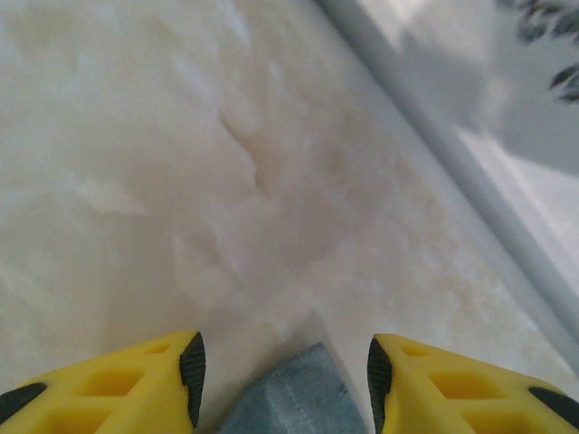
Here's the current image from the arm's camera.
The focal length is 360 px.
* **the point at (x=323, y=328) camera distance:** 114 millimetres
* **sensor-to-point at (x=452, y=365) distance:** 73 millimetres
* **camera depth of the point at (x=66, y=128):** 89 millimetres
* **camera-to-point at (x=138, y=57) distance:** 98 millimetres
* **the point at (x=232, y=18) range from camera:** 111 millimetres
* **the point at (x=397, y=344) distance to camera:** 83 millimetres
